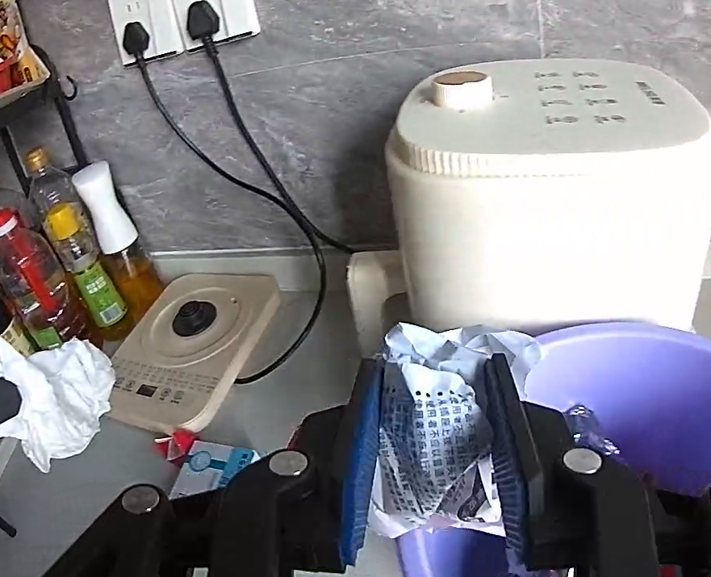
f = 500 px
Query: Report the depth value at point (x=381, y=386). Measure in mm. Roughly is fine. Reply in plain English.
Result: That's 117 mm.
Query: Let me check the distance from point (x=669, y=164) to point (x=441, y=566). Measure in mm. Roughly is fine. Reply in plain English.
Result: Close to 212 mm.
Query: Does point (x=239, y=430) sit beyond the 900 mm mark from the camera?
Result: no
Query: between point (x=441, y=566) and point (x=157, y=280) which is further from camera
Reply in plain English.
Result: Point (x=157, y=280), it's more distant.
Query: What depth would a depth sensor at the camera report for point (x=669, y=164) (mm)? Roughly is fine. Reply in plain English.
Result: 196 mm or so.
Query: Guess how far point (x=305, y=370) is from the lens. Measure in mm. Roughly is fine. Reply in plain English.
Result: Roughly 497 mm from the viewpoint.
